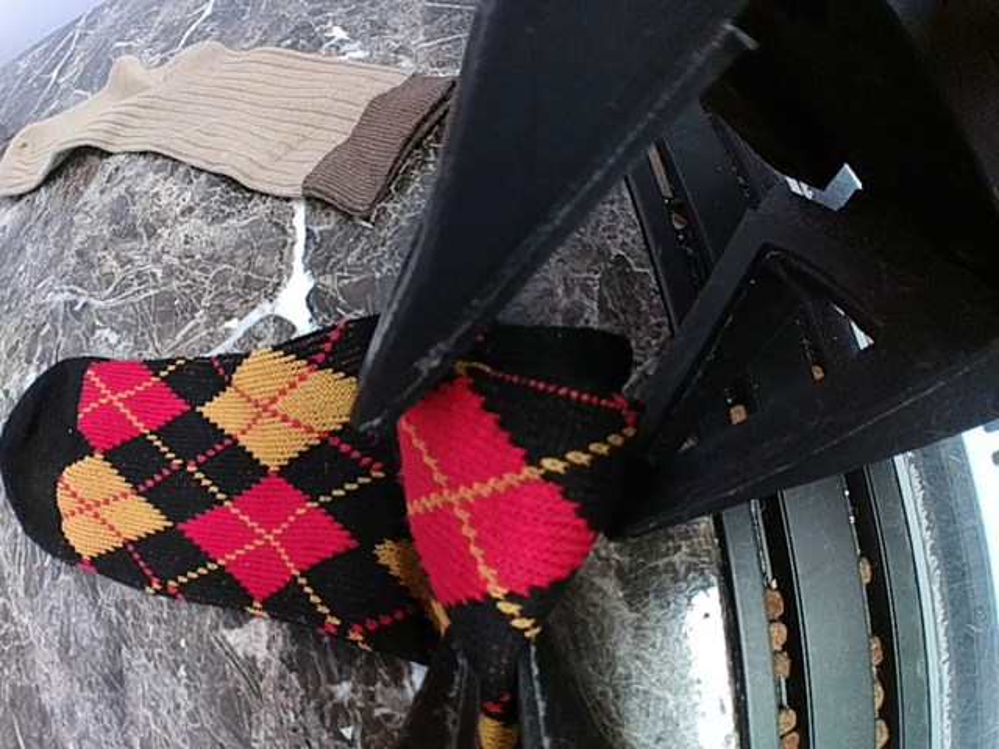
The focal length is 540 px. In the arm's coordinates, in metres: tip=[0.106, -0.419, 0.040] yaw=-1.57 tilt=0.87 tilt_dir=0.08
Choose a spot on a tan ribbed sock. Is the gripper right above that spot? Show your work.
Tan ribbed sock: pixel (289, 124)
Spot straight below the gripper: (498, 659)
Error right in the picture ~ -0.083 m
Error up in the picture ~ 0.187 m
Picture right, in the arm's axes = (cos(yaw), sin(yaw)) = (cos(-1.57), sin(-1.57)) = (0.001, -1.000)
Picture up, in the arm's axes = (-sin(yaw), cos(yaw)) = (1.000, 0.001)
Move = error right * picture right + error up * picture up = -0.083 * (0.001, -1.000) + 0.187 * (1.000, 0.001) = (0.187, 0.083) m
New position = tip + move = (0.106, -0.419) + (0.187, 0.083) = (0.293, -0.336) m
Length of the move = sqrt(0.187**2 + 0.083**2) = 0.205 m
Lined up (within 0.02 m)? 0.205 >= 0.02, so no
